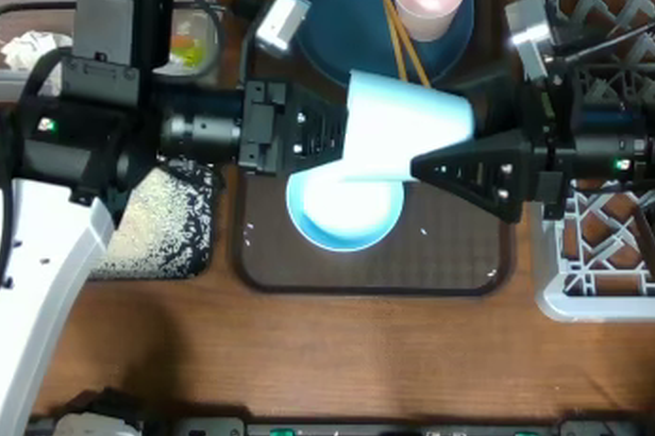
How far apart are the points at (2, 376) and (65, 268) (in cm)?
6.4
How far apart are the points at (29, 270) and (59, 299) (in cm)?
2.6
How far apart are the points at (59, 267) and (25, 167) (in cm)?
6.3
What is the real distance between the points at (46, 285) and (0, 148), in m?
0.089
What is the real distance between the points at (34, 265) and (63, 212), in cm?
3.2
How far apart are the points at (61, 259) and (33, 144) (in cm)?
7.2
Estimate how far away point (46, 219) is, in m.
0.471
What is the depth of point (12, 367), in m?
0.432
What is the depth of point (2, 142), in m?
0.494
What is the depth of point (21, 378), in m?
0.440
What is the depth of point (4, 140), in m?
0.494
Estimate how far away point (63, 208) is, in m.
0.474
